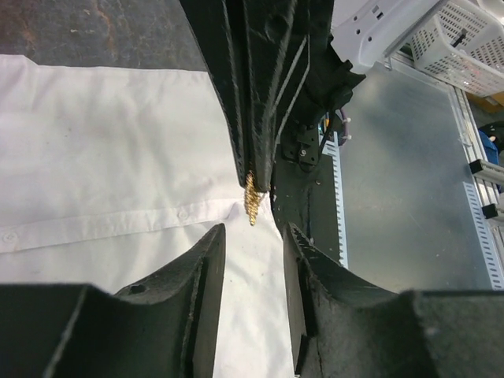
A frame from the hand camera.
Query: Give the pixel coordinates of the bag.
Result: I don't see any bag in this image.
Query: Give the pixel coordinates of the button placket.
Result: column 110, row 224
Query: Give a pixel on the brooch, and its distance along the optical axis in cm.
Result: column 252, row 198, 16 centimeters
